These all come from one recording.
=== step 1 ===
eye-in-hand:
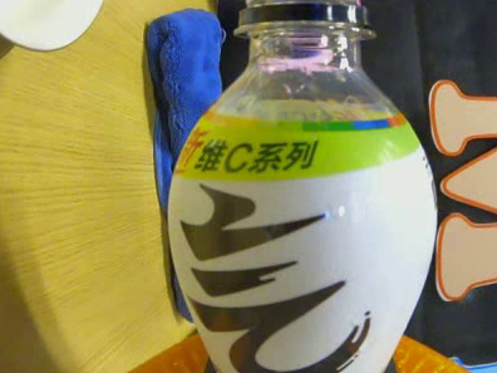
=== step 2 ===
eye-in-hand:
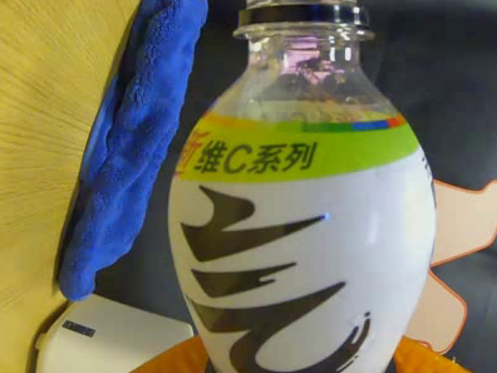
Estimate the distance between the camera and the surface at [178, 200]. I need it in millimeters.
83 millimetres
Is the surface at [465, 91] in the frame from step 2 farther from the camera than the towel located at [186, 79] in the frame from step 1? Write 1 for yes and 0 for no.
1
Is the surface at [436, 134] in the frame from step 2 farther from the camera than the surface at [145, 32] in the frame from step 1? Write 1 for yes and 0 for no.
1
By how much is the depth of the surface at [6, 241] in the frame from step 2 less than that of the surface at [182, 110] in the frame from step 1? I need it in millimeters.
100 millimetres
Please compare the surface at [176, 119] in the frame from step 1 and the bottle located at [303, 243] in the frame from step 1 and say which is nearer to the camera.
the bottle located at [303, 243] in the frame from step 1
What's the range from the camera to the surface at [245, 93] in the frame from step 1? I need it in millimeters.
83 millimetres
